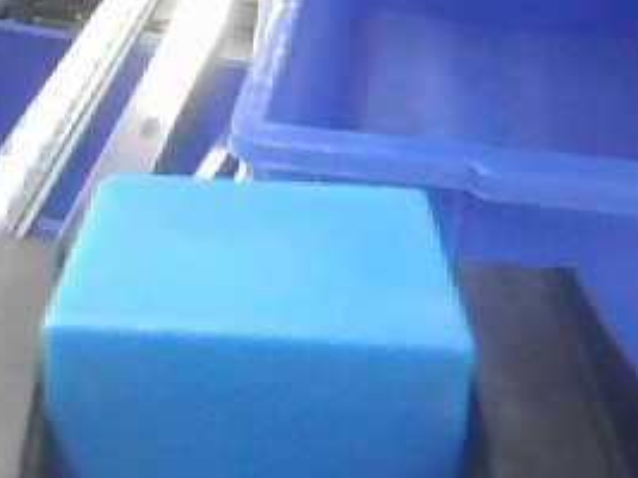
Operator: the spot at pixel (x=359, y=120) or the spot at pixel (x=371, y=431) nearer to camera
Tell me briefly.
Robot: The closer one is the spot at pixel (x=371, y=431).
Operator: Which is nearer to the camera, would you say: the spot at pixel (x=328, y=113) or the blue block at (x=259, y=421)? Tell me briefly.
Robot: I'd say the blue block at (x=259, y=421).
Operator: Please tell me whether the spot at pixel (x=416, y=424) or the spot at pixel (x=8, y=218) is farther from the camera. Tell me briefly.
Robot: The spot at pixel (x=8, y=218), I'd say.
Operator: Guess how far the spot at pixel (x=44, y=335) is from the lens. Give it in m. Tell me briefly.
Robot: Roughly 0.094 meters from the viewpoint.
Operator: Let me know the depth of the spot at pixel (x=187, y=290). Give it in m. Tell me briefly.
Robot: Roughly 0.095 meters.
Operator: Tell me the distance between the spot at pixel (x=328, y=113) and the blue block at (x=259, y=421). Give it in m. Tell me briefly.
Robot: Roughly 0.691 meters.
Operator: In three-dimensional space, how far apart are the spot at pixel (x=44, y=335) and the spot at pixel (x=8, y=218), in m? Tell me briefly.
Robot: Somewhere around 0.695 meters.
